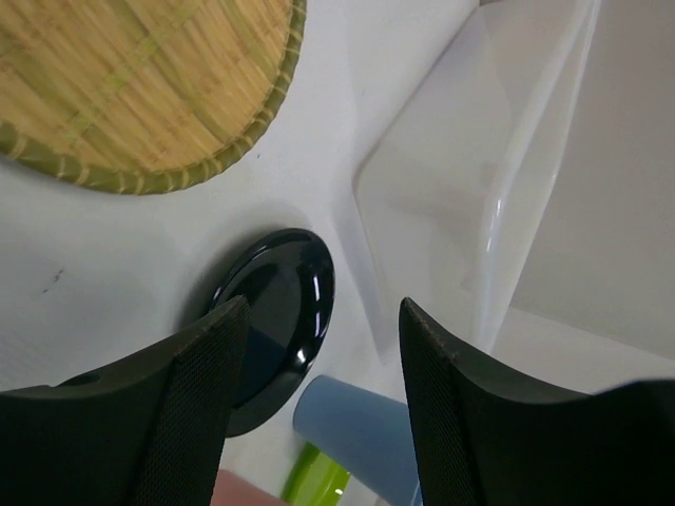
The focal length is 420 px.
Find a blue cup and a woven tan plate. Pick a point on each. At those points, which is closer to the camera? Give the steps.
Blue cup: pixel (357, 426), depth ≈ 35.5 cm
Woven tan plate: pixel (139, 97), depth ≈ 16.4 cm
Comparison: 16.4 < 35.5
Closer: woven tan plate
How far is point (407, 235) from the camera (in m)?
0.35
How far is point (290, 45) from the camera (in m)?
0.22
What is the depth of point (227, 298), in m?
0.24
